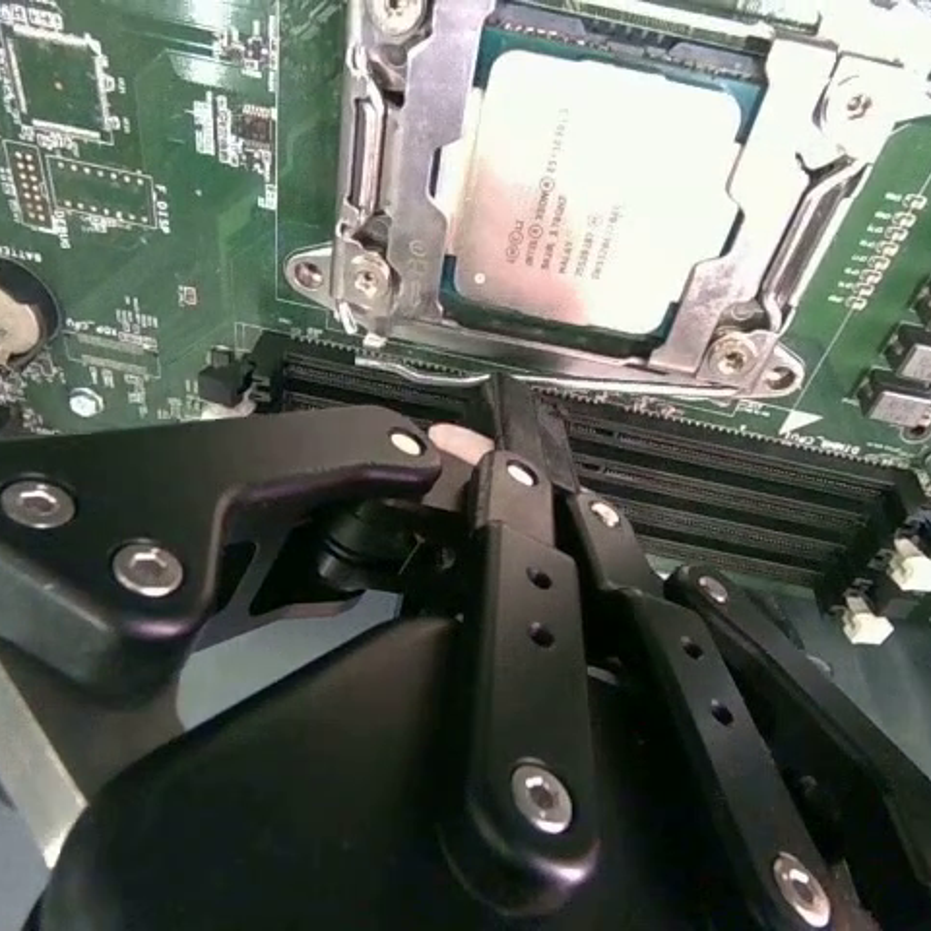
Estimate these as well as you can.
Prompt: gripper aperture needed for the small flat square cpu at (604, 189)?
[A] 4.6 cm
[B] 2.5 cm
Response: A

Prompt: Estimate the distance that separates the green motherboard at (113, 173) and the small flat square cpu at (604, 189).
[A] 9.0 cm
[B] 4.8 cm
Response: A

